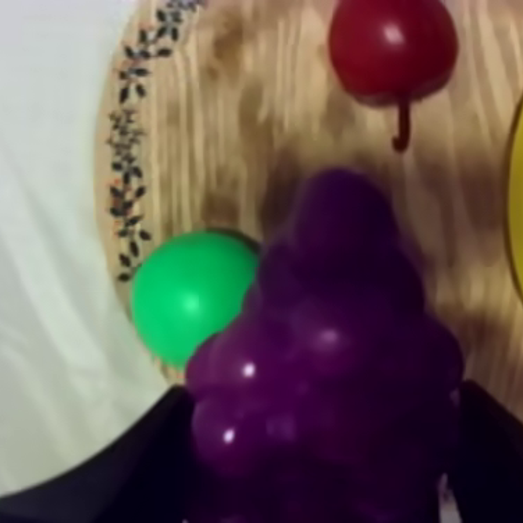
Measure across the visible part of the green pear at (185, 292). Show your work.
Actual size: about 6.7 cm
Edge pixels: (141, 337), (242, 236)
Size in the image = sqrt((242 - 141)^2 + (337 - 236)^2) = 143 px
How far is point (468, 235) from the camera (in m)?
0.236
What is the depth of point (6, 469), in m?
0.434
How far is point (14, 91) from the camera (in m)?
0.307
